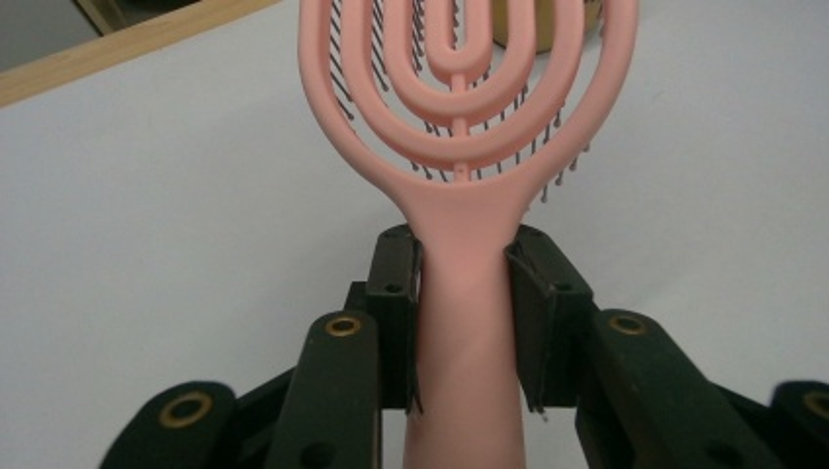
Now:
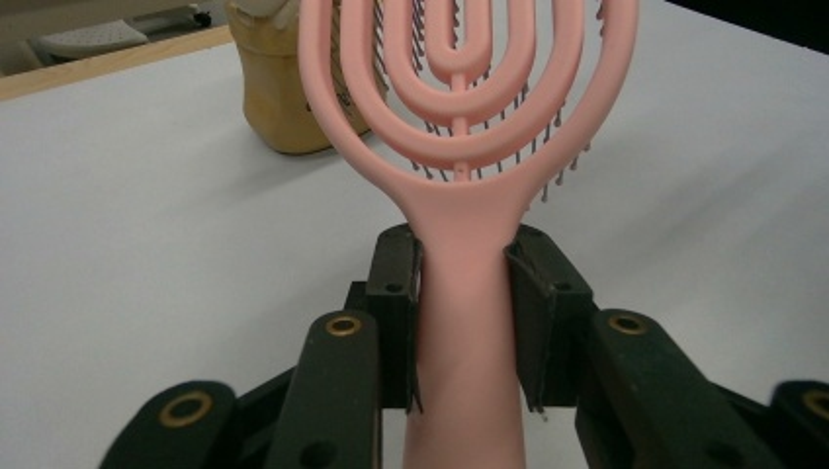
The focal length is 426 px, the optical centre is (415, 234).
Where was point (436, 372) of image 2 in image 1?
moved
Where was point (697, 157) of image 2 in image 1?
out of view
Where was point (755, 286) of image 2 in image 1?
out of view
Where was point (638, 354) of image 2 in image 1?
on the gripper
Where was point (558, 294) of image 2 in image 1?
on the gripper
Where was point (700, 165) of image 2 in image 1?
out of view
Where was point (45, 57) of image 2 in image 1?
out of view
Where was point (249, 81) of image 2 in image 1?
out of view
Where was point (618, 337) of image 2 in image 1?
on the gripper
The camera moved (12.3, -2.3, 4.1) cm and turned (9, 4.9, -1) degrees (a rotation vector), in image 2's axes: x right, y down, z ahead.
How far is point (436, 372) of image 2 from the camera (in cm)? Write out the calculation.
Same point in image 1: it moved, so can't triangulate
Depth ≈ 7.9 cm
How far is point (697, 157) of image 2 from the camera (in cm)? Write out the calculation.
Same point in image 1: out of view, so can't triangulate
Depth ≈ 24.8 cm
